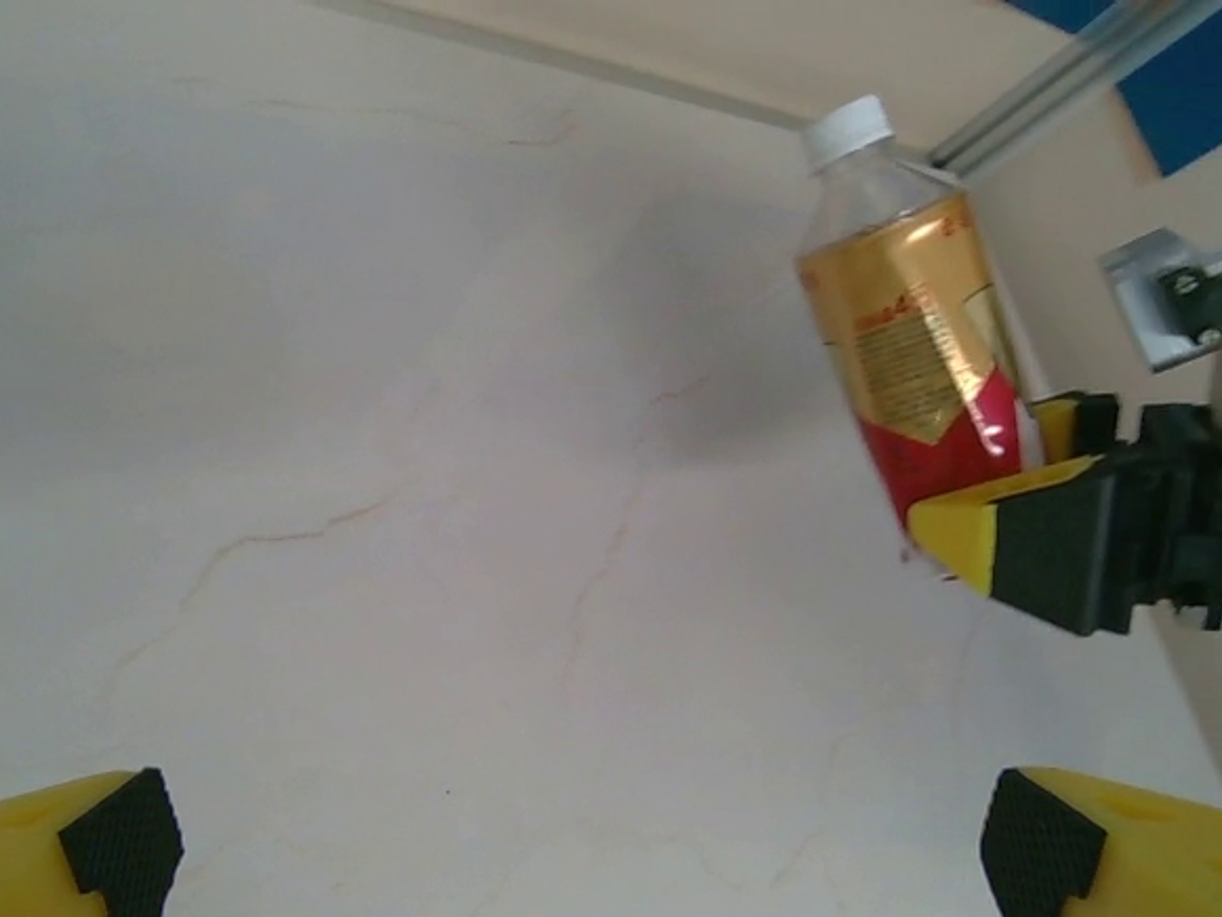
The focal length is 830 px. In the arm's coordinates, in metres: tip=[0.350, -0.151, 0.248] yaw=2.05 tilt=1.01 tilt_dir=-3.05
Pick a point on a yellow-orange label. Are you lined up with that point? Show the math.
Yellow-orange label: at (903, 293)
Going straight down, the gripper lands at: (216, 871)
Gap right in the image ≈ 0.177 m
Gap up in the image ≈ 0.192 m
Image right, in the arm's axes = (cos(yaw), sin(yaw)) = (cos(2.05), sin(2.05)) = (-0.461, 0.887)
Image up, in the arm's axes = (-sin(yaw), cos(yaw)) = (-0.887, -0.461)
Move = gap right × image right + gap up × image up = 0.177 × (-0.461, 0.887) + 0.192 × (-0.887, -0.461) = (-0.252, 0.068) m
New position = tip + move = (0.350, -0.151) + (-0.252, 0.068) = (0.098, -0.083) m
Length of the move = √((-0.252)² + 0.068²) = 0.261 m
Lined up (within 0.02 m)? 0.261 ≥ 0.02, so no
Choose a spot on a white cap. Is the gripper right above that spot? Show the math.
White cap: at (861, 125)
Going straight down, the gripper lands at: (216, 871)
Gap right in the image ≈ 0.154 m
Gap up in the image ≈ 0.251 m
Image right, in the arm's axes = (cos(yaw), sin(yaw)) = (cos(2.05), sin(2.05)) = (-0.461, 0.887)
Image up, in the arm's axes = (-sin(yaw), cos(yaw)) = (-0.887, -0.461)
Move = gap right × image right + gap up × image up = 0.154 × (-0.461, 0.887) + 0.251 × (-0.887, -0.461) = (-0.294, 0.021) m
New position = tip + move = (0.350, -0.151) + (-0.294, 0.021) = (0.056, -0.130) m
Length of the move = √((-0.294)² + 0.021²) = 0.295 m
Lined up (within 0.02 m)? 0.295 ≥ 0.02, so no
